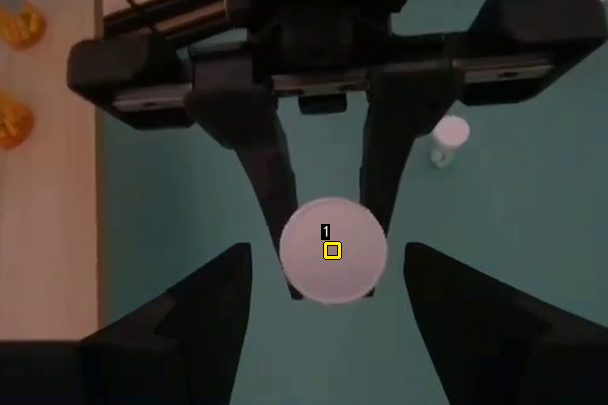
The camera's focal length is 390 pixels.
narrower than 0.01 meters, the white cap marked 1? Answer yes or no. no
